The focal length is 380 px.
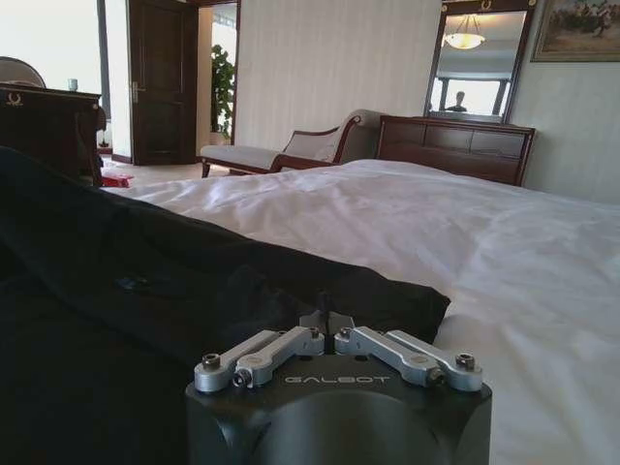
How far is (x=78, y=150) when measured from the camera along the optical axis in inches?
126.65

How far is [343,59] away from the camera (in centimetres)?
375.6

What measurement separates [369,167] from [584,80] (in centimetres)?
237.7

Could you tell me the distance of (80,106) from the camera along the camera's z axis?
2927 mm

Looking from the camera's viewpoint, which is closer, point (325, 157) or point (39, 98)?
point (39, 98)

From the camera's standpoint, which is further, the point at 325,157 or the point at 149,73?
the point at 149,73

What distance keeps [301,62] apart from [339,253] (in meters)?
3.95

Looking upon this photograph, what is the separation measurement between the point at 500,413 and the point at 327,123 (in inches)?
155.25

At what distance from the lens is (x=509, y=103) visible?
118.55 inches

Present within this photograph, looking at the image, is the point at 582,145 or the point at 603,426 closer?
the point at 603,426

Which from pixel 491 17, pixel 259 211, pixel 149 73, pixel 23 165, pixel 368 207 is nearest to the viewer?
pixel 23 165

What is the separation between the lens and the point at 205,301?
329 millimetres

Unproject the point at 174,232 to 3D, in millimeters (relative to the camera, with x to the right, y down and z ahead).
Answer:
(-134, -3, 390)

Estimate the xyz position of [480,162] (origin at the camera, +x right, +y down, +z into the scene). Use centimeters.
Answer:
(130.7, -54.5, 281.2)

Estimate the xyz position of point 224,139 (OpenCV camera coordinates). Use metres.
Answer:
(-1.179, -1.388, 5.511)

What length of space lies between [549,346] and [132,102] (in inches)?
196.82

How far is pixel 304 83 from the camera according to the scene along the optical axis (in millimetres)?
4040

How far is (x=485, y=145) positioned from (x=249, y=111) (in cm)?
276.8

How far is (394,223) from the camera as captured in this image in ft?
2.21

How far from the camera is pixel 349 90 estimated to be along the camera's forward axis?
3784 mm

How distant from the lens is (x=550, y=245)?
612 mm

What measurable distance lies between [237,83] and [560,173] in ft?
11.44

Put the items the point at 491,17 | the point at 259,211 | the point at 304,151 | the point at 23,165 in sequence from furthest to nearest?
1. the point at 304,151
2. the point at 491,17
3. the point at 259,211
4. the point at 23,165
